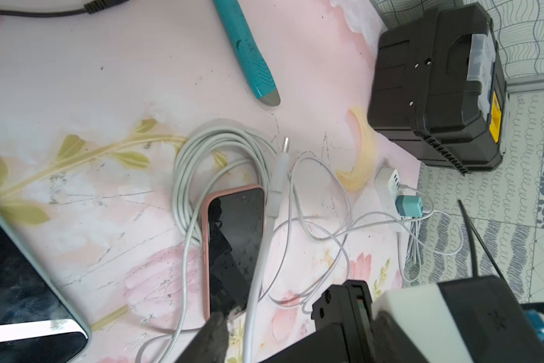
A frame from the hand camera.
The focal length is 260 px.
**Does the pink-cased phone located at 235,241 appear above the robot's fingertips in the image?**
yes

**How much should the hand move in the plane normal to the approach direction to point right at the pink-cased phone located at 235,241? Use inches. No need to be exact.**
3 in to the left / 4 in down

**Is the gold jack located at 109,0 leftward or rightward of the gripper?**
left

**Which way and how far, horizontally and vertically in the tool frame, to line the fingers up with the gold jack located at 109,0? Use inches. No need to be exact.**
6 in to the left / 4 in up

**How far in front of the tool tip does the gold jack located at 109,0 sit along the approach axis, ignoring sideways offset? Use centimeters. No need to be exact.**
about 18 cm

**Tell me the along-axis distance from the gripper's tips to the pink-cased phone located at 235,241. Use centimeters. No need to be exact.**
about 16 cm

